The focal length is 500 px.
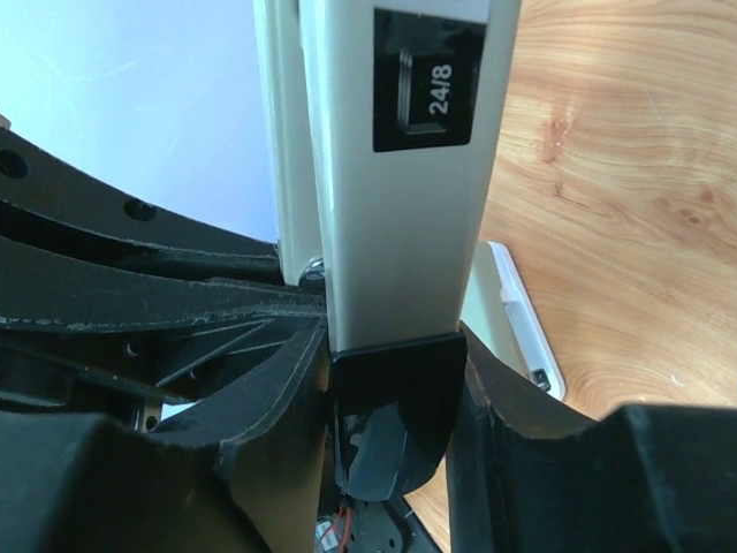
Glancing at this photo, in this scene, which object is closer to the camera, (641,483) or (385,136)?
(641,483)

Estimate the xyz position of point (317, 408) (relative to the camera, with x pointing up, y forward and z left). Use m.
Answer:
(-0.031, 0.116, 0.012)

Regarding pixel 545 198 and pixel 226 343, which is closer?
pixel 226 343

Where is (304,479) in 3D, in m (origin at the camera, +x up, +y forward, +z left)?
(-0.042, 0.102, 0.013)

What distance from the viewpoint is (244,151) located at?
1.911 ft

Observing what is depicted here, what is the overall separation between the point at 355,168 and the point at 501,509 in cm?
5.3

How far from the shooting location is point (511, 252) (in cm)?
30.6

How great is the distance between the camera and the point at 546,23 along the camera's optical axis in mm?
291

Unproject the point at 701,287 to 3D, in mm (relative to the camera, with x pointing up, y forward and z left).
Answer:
(-5, 216, -150)

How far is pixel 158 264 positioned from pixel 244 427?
90 millimetres

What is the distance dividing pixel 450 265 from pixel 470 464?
0.119 ft

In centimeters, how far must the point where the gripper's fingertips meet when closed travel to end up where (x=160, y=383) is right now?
7.1

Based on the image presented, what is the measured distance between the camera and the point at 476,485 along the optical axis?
0.08 meters

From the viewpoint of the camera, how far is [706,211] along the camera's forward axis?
0.709 ft

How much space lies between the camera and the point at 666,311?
229 mm

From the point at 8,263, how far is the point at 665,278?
0.827ft

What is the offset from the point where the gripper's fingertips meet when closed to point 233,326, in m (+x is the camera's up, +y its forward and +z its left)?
(0.001, 0.013, 0.043)

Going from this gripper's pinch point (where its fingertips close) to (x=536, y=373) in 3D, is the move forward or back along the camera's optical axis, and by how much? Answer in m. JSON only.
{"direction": "forward", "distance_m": 0.129}

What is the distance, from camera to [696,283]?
0.718 feet

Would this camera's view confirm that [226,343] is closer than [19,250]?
No

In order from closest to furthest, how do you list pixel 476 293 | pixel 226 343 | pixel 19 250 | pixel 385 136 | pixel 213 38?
pixel 385 136, pixel 19 250, pixel 226 343, pixel 476 293, pixel 213 38

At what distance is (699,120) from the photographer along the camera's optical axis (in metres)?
0.22

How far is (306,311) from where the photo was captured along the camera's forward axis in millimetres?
158

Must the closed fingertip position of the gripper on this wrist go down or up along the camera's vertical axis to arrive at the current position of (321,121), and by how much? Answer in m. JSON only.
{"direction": "up", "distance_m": 0.040}

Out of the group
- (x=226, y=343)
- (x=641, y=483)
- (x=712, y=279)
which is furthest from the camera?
(x=712, y=279)

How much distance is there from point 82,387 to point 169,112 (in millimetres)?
442
